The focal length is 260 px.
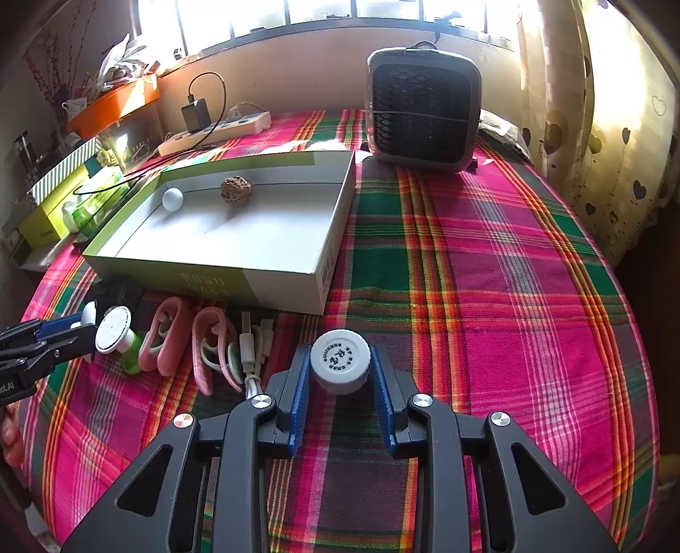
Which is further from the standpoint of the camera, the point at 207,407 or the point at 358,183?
the point at 358,183

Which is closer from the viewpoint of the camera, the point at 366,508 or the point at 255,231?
the point at 366,508

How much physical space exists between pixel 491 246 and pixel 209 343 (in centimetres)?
20.2

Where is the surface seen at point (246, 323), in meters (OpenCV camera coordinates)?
(-0.047, 0.019, 0.126)

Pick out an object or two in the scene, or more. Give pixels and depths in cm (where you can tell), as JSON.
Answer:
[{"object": "white cable", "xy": [253, 352]}, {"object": "small white bottle", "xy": [340, 360], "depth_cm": 10.9}, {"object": "small heater", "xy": [425, 110], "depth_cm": 19.5}]

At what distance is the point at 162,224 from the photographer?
0.226 meters

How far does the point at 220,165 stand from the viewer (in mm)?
232

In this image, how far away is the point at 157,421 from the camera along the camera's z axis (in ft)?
0.351

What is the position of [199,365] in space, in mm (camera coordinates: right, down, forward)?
(-70, 41, 115)

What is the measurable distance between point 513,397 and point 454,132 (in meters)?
0.224

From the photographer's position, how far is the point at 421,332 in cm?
13.5

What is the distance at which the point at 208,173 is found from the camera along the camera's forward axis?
239mm

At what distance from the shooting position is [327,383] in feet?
0.344

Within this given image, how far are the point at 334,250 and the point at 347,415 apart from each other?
0.094 metres

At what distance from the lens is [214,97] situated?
18.13 inches

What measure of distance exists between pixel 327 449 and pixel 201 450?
6.0cm

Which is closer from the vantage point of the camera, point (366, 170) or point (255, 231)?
point (255, 231)

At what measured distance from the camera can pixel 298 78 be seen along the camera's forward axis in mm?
431
